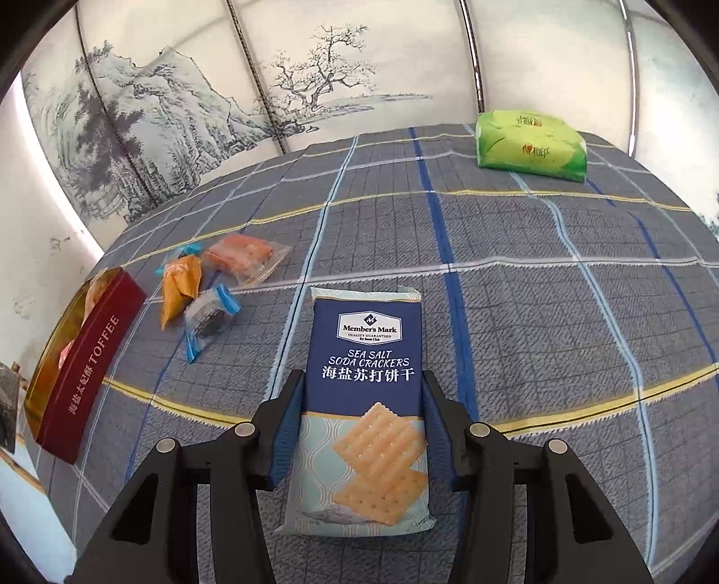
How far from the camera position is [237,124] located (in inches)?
21.32

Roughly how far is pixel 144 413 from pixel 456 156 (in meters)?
0.421

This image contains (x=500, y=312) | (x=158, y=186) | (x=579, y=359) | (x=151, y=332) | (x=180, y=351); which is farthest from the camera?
(x=158, y=186)

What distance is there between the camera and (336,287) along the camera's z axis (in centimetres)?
18.7

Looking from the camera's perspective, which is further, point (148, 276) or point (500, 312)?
point (148, 276)

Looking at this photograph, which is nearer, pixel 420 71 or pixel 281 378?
pixel 281 378

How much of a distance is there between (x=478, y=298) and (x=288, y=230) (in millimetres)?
189

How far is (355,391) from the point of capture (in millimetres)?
108

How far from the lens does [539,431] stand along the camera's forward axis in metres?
0.097

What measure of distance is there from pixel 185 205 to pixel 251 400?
1.725ft

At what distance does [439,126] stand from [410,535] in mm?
542

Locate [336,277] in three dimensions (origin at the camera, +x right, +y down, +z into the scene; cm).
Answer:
(-1.7, -1.9, 19.5)

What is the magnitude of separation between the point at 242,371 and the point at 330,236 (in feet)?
0.437

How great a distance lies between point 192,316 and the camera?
0.171 metres

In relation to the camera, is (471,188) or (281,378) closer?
(281,378)

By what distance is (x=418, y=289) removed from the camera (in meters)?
0.170

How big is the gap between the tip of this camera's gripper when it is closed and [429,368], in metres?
0.034

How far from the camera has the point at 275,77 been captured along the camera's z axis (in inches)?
17.98

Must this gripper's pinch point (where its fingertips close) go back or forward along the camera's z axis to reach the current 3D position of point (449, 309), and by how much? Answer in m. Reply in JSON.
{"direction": "forward", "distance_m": 0.024}

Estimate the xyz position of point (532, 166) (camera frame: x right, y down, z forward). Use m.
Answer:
(0.187, -0.151, 0.231)

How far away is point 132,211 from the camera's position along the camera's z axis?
0.689 m

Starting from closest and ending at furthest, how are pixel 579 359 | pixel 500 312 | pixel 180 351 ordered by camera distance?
pixel 579 359 → pixel 500 312 → pixel 180 351

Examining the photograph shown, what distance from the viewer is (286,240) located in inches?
9.73

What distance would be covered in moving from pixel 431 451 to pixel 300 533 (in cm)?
6.0

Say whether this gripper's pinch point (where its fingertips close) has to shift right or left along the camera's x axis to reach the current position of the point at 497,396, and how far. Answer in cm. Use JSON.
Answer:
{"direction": "right", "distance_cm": 6.3}

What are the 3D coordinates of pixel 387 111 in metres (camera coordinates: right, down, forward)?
(0.060, -0.431, 0.507)

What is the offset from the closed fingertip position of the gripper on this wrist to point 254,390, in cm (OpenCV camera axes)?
(-6.3, 1.3, 1.8)
